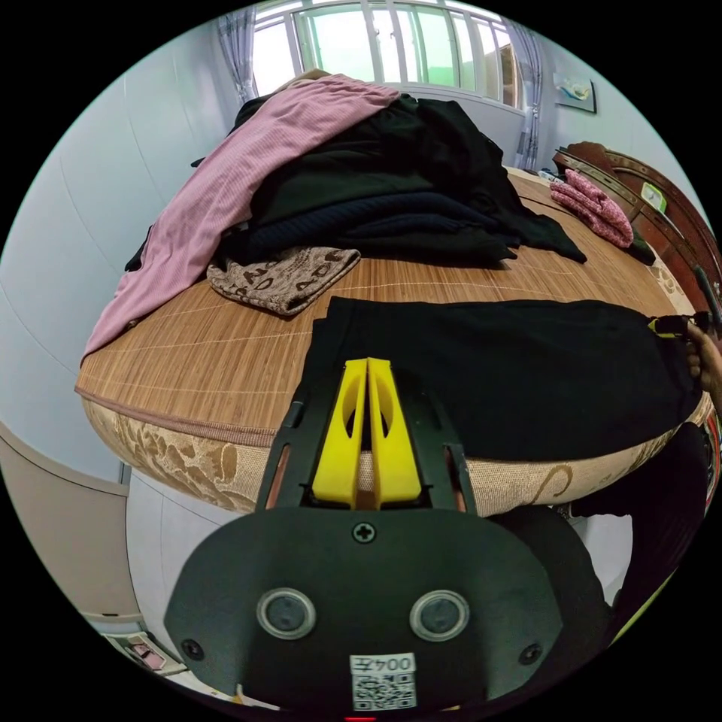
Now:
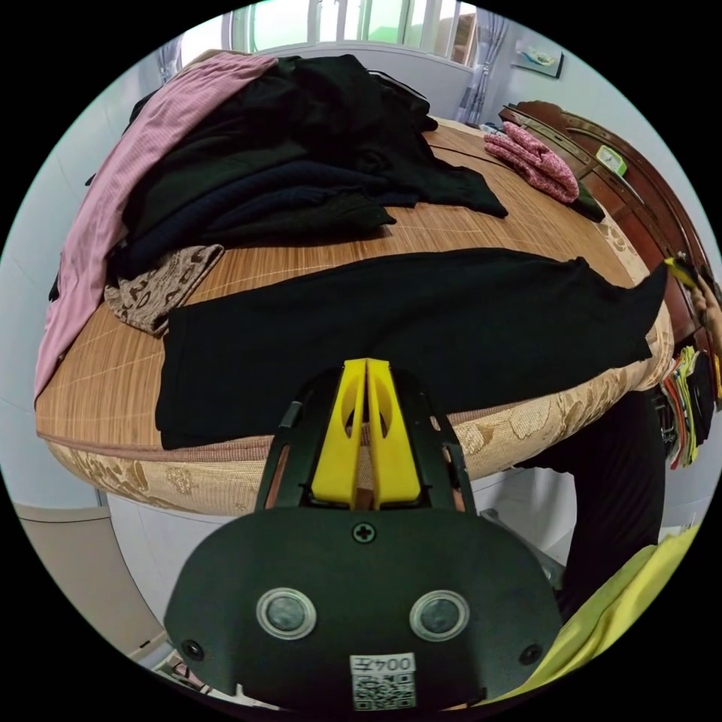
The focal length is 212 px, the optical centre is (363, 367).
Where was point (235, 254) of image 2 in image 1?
[374, 262]
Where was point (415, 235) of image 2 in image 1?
[527, 272]
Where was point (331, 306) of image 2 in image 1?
[484, 318]
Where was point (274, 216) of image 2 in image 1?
[416, 235]
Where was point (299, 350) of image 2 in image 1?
[465, 350]
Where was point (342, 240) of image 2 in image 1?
[473, 266]
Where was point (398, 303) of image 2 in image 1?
[533, 324]
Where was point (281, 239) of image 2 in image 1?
[419, 256]
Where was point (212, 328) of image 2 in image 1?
[366, 318]
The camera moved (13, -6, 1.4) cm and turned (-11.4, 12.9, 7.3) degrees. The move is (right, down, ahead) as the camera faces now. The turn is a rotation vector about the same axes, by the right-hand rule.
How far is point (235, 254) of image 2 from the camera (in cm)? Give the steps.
Same point in image 1: (374, 262)
Lens distortion: too large to triangulate
Estimated depth ~ 28.7 cm
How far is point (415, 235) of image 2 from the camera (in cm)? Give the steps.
Same point in image 1: (527, 272)
Lens distortion: too large to triangulate
Estimated depth ~ 31.9 cm
